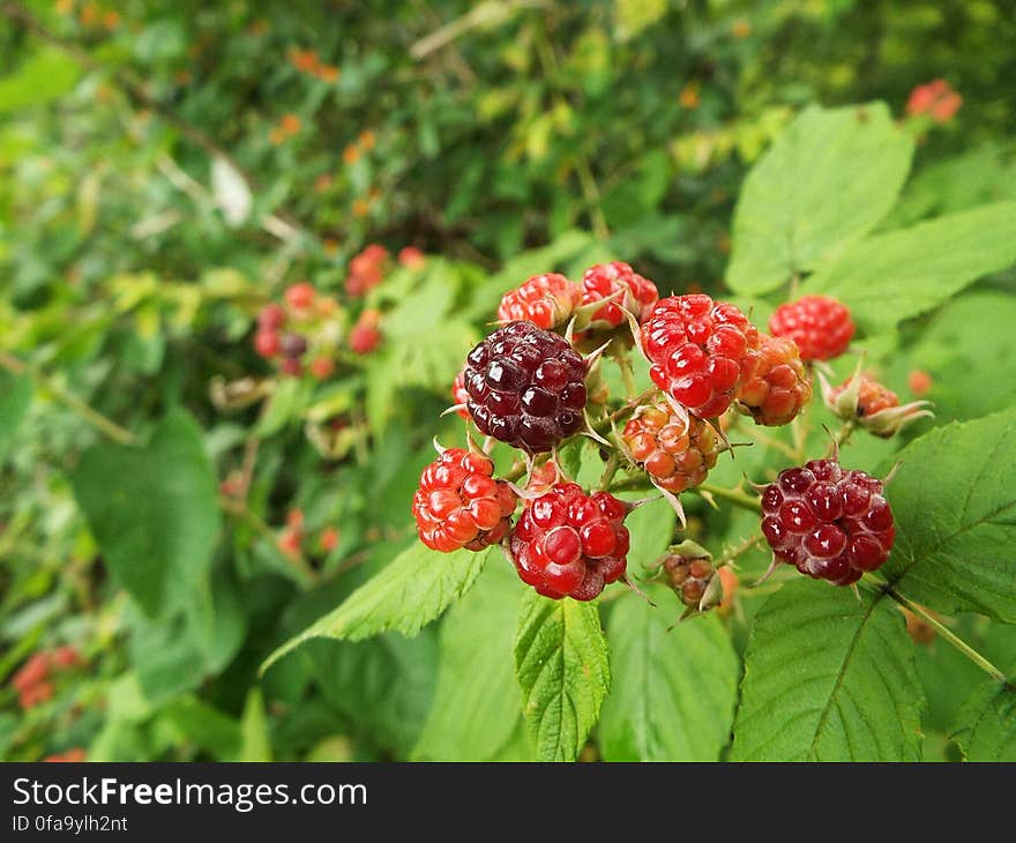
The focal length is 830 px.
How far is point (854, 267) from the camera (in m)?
0.110
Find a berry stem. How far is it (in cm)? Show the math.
Location: (938, 627)
Edges: (865, 574), (1007, 680)
Size in pixels = sqrt((1007 - 865)^2 + (680 - 574)^2) = 177 px
Actual size ≈ 1.7 cm
Distance from the camera = focal length * actual size / size in pixels = 830 * 1.7 / 177 = 8.0 cm
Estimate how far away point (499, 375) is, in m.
0.076
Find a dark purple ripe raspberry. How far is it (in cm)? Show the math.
Location: (828, 521)
Edges: (763, 493), (890, 547)
Size in pixels = sqrt((890 - 763)^2 + (547 - 493)^2) = 138 px
Actual size ≈ 1.3 cm
Distance from the camera = focal length * actual size / size in pixels = 830 * 1.3 / 138 = 7.8 cm
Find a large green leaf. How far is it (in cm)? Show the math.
Location: (397, 598)
Edges: (261, 668), (490, 552)
Size in pixels = sqrt((490 - 261)^2 + (668 - 552)^2) = 257 px
Actual size ≈ 2.6 cm
Distance from the camera = focal length * actual size / size in pixels = 830 * 2.6 / 257 = 8.4 cm
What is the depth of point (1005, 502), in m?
0.078
